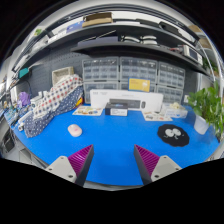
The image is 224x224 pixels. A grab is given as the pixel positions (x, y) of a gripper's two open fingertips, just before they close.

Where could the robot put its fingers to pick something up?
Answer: [[67, 135], [82, 128]]

